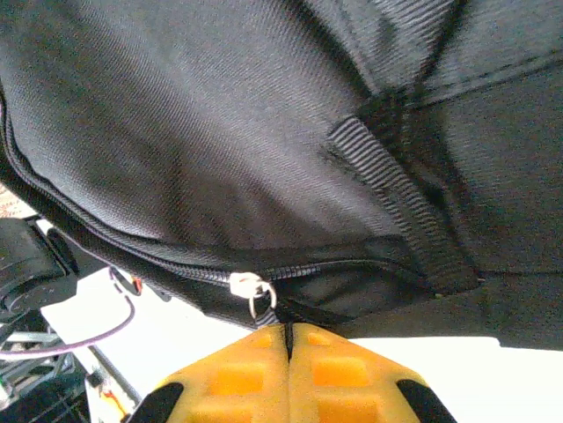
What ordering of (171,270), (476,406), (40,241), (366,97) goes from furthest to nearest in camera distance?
(40,241) > (476,406) > (171,270) > (366,97)

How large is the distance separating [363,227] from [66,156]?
11.0 centimetres

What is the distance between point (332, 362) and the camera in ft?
0.233

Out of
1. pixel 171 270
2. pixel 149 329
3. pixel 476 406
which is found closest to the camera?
pixel 171 270

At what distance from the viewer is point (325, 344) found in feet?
0.256

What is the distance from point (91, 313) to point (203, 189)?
604mm

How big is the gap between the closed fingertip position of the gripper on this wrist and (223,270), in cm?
3.3

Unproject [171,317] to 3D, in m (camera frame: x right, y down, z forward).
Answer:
(-0.135, 0.127, 0.408)

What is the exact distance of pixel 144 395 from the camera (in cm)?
58.2

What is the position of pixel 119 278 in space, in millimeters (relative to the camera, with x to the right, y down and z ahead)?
(-224, 91, 464)

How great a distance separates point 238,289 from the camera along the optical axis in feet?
0.362

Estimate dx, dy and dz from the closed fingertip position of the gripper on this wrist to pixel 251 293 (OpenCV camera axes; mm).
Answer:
(-12, -10, 15)

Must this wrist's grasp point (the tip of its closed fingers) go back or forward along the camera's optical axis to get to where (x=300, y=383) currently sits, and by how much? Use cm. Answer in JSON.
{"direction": "back", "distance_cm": 3.1}

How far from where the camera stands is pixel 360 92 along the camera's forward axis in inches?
3.87

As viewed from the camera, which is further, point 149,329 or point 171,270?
point 149,329

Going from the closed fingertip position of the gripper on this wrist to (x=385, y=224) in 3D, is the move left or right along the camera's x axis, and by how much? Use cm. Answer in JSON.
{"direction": "right", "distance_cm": 3.1}

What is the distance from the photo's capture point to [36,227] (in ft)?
1.081

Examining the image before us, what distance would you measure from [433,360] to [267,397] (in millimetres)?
187

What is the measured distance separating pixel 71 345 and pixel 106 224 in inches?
11.09

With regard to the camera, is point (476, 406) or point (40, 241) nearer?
point (476, 406)

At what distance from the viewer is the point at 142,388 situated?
576 mm

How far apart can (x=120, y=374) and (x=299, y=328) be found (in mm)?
672

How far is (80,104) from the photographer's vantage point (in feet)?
0.425

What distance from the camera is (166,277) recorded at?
12.2cm

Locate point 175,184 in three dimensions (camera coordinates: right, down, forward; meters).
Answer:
(-0.040, -0.010, 0.126)

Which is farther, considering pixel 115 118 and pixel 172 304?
pixel 172 304

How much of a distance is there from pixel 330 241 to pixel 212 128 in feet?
0.190
